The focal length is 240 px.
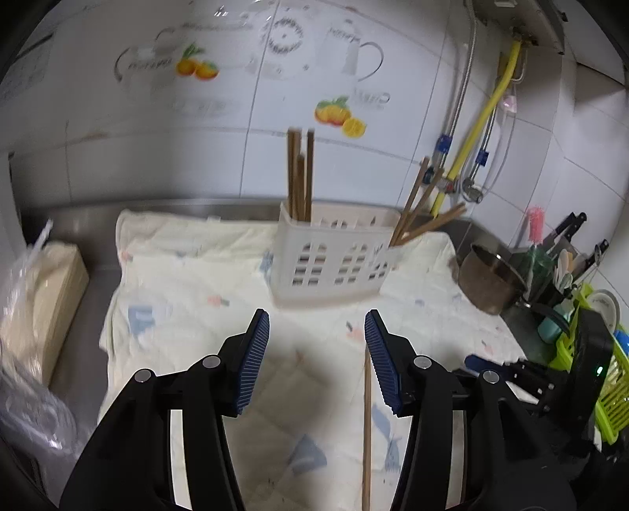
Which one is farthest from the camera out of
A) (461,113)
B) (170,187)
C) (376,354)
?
(461,113)

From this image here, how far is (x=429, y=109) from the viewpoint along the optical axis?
0.392 m

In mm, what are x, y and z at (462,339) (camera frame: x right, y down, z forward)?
(264, 154, 361)

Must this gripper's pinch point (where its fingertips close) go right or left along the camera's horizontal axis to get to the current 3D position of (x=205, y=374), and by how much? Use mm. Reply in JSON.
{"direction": "left", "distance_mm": 37}

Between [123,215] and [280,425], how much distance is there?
350 millimetres

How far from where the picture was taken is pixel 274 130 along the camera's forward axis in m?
0.338

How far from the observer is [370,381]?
26.9 cm

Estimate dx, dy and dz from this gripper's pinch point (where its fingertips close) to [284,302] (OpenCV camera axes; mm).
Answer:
(-46, 35, 214)

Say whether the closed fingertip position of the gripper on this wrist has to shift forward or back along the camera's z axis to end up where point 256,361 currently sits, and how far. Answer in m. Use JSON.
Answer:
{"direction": "back", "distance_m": 0.038}

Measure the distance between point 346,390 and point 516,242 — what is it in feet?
2.068

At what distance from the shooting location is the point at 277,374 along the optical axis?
258 mm

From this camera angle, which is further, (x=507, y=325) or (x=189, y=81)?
(x=507, y=325)

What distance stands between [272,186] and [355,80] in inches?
9.16

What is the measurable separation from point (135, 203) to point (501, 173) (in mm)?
848

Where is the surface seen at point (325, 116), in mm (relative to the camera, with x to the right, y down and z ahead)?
(15, -224, 350)

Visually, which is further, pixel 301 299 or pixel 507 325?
pixel 507 325

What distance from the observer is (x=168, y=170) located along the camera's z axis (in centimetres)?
30.9

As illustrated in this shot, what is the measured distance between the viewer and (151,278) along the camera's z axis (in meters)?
0.307

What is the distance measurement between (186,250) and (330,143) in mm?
294

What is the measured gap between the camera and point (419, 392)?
65 mm

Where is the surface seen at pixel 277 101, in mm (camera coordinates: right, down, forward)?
(-60, -230, 311)

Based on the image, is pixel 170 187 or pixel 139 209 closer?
pixel 139 209

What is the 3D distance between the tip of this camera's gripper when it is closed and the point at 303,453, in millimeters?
174

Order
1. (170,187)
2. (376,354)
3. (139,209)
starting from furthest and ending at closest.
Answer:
(170,187) → (139,209) → (376,354)

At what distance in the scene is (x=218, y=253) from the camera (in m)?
0.369

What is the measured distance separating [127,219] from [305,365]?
1.075 ft

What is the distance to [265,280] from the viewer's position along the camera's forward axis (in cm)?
39.0
